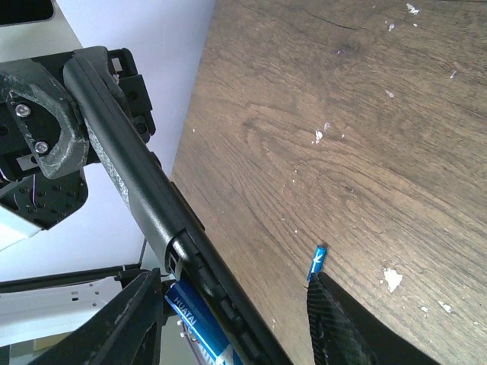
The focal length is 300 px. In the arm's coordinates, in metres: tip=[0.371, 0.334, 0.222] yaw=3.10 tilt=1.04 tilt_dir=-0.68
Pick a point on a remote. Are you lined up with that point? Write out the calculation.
Remote: pixel (196, 318)
Where the gripper would land, going straight down: (247, 289)
Gap right in the picture ≈ -0.003 m
Gap up in the picture ≈ -0.007 m
Picture right, in the arm's axes = (cos(yaw), sin(yaw)) = (cos(3.10), sin(3.10)) = (-0.999, 0.042)
Picture up, in the arm's axes = (-sin(yaw), cos(yaw)) = (-0.042, -0.999)
Move = gap right × picture right + gap up × picture up = -0.003 × (-0.999, 0.042) + (-0.007) × (-0.042, -0.999) = (0.003, 0.007) m
Target = tip + move = (0.371, 0.334) + (0.003, 0.007) = (0.374, 0.341) m
Length of the move = √(0.003² + 0.007²) = 0.008 m
Lined up (within 0.02 m)? 0.008 < 0.02, so yes
